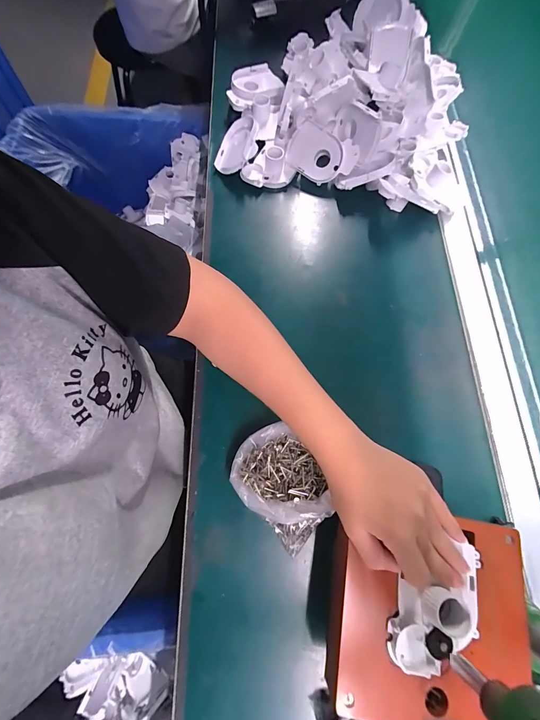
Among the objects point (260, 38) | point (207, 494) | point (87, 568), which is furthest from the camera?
point (260, 38)

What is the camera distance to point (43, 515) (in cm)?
20.7

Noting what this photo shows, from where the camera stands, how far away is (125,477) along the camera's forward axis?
0.980 ft

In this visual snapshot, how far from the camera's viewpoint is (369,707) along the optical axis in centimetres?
24.3

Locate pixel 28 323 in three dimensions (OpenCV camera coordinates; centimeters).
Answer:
(-16.3, -2.5, 21.7)

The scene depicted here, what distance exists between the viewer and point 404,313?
0.435m

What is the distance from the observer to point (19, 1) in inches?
36.83

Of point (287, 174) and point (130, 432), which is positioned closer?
point (130, 432)

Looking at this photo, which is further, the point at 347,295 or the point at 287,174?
the point at 287,174

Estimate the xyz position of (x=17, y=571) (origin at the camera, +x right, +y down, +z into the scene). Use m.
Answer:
(-0.137, 0.115, 0.175)

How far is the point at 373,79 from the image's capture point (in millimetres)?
470

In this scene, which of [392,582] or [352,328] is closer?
[392,582]

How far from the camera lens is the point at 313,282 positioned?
454mm

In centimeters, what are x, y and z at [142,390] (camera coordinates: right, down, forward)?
(-12.8, 3.0, 32.3)

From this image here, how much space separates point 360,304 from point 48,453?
0.378 metres

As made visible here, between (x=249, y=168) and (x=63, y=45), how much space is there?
1047 millimetres

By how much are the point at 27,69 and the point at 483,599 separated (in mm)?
1747

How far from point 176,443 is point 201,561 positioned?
15.7cm

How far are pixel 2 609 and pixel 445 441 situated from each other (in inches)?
15.81

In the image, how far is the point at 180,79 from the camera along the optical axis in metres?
0.985

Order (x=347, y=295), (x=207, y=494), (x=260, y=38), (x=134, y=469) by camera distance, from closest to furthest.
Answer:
(x=134, y=469), (x=207, y=494), (x=347, y=295), (x=260, y=38)

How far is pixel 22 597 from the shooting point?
0.173 m

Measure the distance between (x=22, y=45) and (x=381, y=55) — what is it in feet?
4.055
